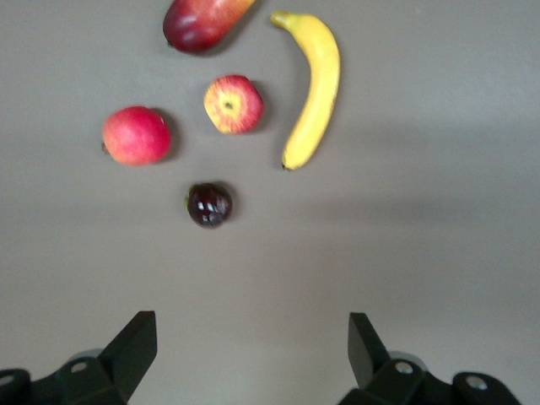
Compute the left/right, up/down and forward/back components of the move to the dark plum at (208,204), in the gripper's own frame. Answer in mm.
left by 72 / up by 41 / forward by 262
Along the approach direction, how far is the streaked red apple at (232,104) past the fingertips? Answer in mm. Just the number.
225
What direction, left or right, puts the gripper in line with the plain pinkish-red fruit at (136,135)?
left
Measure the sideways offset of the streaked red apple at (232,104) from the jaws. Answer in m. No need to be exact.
left by 0.04
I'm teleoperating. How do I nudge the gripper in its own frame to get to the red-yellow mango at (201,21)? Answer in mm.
left by 70 / up by 250 / forward by 220
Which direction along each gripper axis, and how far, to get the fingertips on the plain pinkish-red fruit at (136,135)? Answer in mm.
left by 152 / up by 126 / forward by 233
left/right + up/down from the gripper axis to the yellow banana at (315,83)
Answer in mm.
right by 60 / up by 187
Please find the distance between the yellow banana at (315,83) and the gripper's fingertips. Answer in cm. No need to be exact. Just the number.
31
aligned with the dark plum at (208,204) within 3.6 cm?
Nope.
